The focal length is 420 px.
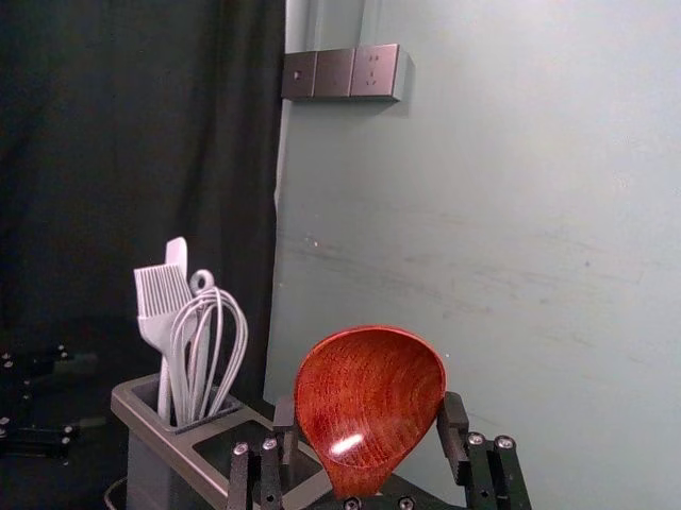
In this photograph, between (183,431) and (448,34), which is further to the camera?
(448,34)

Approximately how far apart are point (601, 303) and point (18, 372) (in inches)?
27.52

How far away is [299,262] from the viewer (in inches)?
36.39

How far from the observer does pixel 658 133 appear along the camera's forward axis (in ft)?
1.81

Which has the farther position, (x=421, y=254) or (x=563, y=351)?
(x=421, y=254)

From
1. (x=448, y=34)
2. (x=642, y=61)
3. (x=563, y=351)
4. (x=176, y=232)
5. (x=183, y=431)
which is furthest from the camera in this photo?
(x=176, y=232)

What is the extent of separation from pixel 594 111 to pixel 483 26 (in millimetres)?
220

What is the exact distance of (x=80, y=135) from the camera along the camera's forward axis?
693mm

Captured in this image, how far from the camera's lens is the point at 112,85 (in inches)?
27.73

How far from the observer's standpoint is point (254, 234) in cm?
91.5

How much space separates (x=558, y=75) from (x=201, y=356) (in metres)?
0.62

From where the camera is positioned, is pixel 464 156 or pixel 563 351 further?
pixel 464 156

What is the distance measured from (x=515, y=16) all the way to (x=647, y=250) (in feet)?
1.30

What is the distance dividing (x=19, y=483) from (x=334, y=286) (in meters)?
0.58

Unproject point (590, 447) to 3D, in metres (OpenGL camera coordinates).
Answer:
(0.378, -0.291, -0.627)

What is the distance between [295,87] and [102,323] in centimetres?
58.7

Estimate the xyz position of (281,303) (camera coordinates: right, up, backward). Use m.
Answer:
(-0.134, -0.109, -0.966)

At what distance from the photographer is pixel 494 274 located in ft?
2.26

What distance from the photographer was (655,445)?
1.902 feet

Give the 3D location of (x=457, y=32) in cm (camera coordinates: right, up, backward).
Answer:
(19.3, 36.9, -68.5)

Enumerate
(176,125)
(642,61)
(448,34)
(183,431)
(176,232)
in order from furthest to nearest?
(176,232) → (176,125) → (448,34) → (642,61) → (183,431)

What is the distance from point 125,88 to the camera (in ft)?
2.36

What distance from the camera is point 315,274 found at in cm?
90.1
